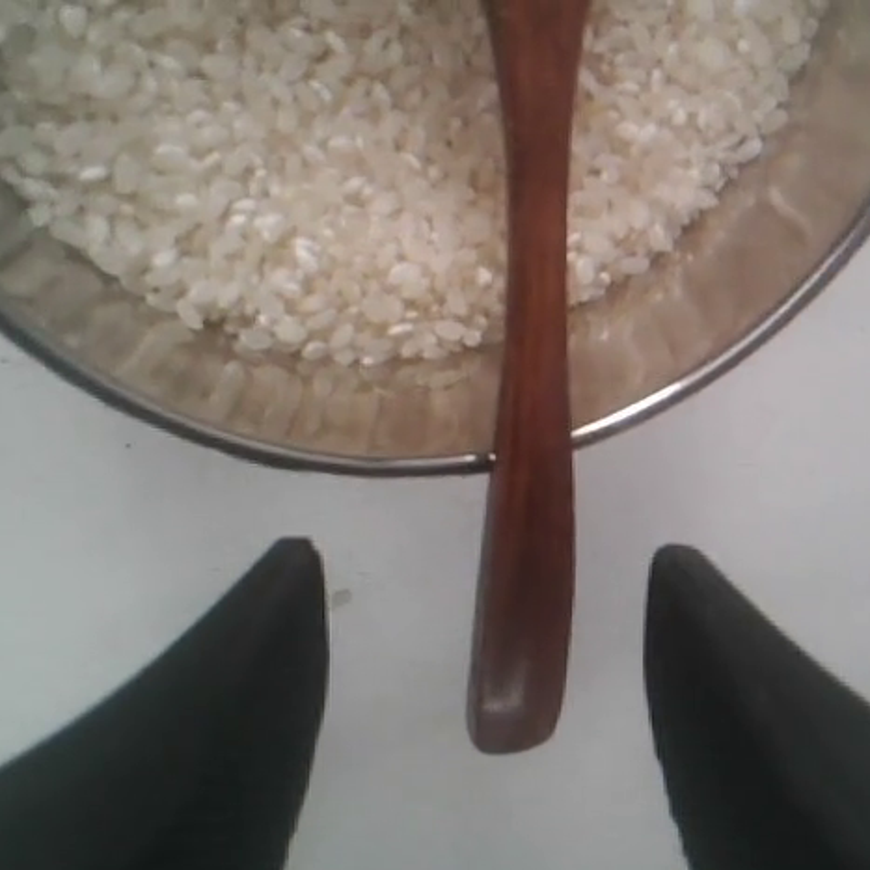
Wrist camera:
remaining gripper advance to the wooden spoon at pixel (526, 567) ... 20 mm
